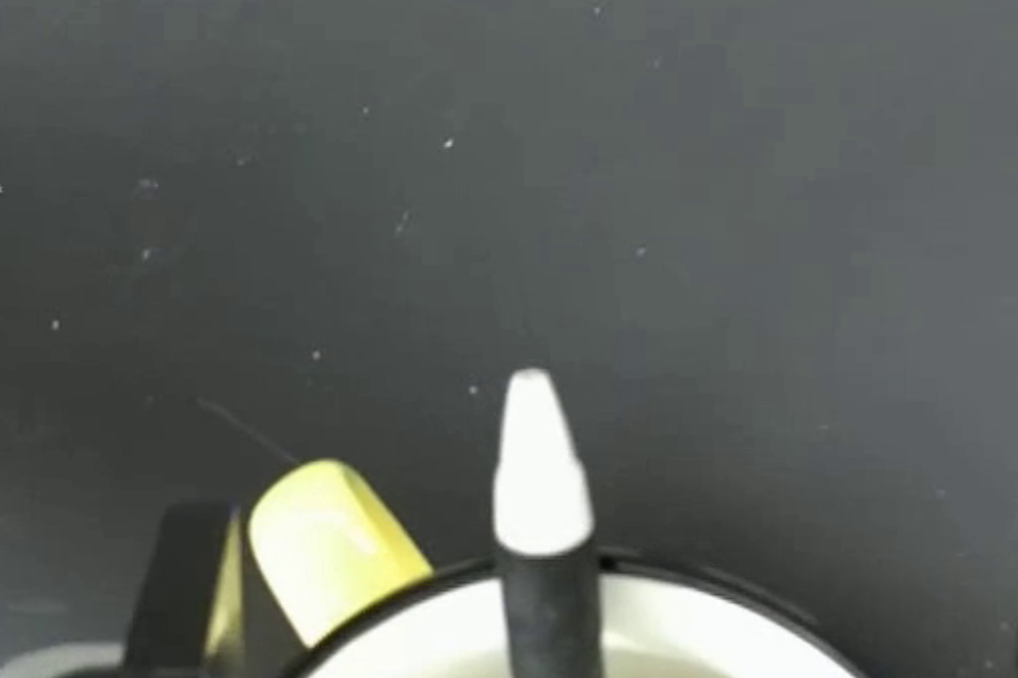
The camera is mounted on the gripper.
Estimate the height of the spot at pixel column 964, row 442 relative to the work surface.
0.0 cm.
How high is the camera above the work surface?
25.4 cm.
